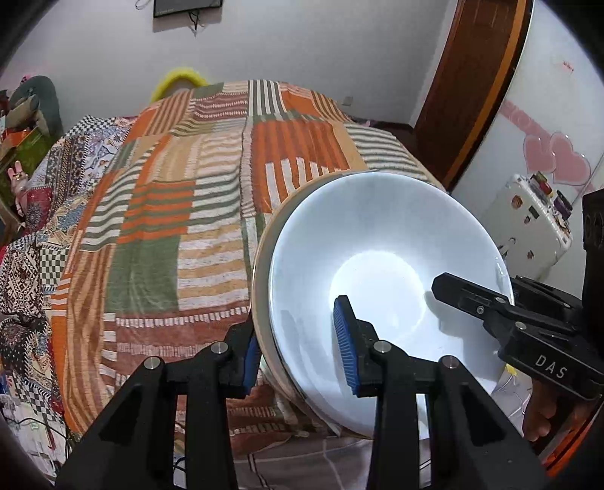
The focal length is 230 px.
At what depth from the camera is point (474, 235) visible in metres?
0.123

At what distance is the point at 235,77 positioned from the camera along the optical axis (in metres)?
1.164

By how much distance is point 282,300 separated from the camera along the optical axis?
0.095 metres

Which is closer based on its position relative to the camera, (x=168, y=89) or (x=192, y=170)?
(x=192, y=170)

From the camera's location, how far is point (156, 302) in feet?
0.714

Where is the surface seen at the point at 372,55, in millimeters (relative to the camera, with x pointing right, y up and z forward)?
(541, 1467, 1312)

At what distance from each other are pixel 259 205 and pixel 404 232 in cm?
18.6

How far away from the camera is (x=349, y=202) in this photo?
0.131 m

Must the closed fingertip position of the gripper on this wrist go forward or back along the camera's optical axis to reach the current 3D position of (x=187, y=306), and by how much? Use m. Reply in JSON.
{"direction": "forward", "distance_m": 0.092}

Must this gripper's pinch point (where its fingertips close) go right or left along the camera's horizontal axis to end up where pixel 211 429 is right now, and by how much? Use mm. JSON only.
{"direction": "left", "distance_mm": 23}

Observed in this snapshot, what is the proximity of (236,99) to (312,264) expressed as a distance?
2.236 ft

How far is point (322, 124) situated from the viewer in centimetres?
44.1

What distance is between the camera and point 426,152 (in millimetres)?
1923

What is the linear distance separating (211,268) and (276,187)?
0.134m

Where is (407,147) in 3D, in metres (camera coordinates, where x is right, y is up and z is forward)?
(0.972, 0.888, 1.869)

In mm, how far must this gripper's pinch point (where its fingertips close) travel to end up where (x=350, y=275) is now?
35

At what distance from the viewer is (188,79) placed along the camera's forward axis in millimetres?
1028

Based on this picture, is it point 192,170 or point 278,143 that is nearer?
point 192,170

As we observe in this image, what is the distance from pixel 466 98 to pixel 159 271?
7.330 feet

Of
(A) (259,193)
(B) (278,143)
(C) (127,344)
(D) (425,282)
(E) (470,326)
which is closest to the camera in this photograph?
(E) (470,326)

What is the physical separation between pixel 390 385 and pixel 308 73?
1778 mm

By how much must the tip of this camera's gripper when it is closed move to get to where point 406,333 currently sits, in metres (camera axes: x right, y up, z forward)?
(0.067, -0.023, 0.001)

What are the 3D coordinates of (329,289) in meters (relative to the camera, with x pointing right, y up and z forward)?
(0.015, -0.026, 0.131)

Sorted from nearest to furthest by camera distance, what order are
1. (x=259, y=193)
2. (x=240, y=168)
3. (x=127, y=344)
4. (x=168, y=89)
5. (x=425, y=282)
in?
(x=425, y=282), (x=127, y=344), (x=259, y=193), (x=240, y=168), (x=168, y=89)

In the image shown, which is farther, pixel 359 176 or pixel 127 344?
pixel 127 344

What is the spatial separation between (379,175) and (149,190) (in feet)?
1.107

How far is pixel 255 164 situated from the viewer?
33.8cm
